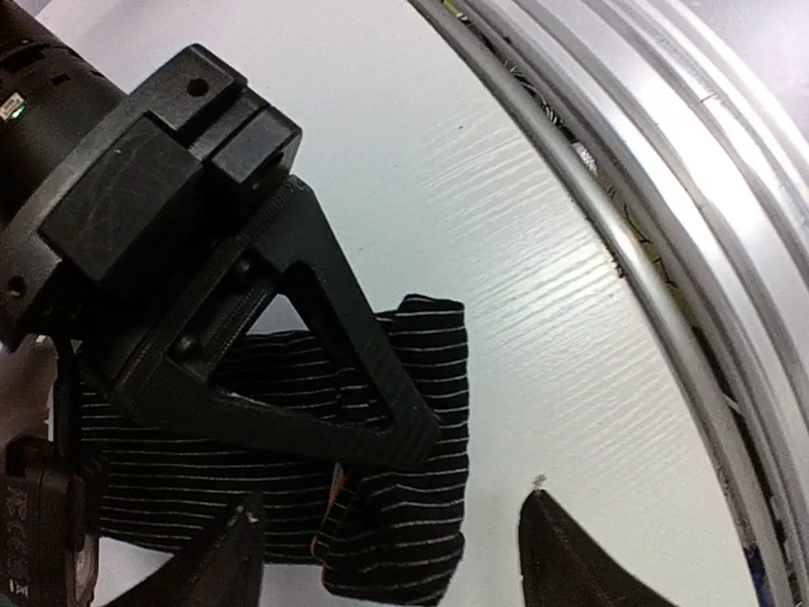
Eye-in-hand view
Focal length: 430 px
- What is the projected distance from the fingertips to the striped cloth at pixel (x=381, y=530) along the approach direction?
- ~1.1 cm
- Point the gripper at the striped cloth at pixel (x=381, y=530): going by the camera picture, up or down?
- Down
- Tell me the sideways offset of the striped cloth at pixel (x=381, y=530) relative to the end effector.
- 0.3 cm to the left
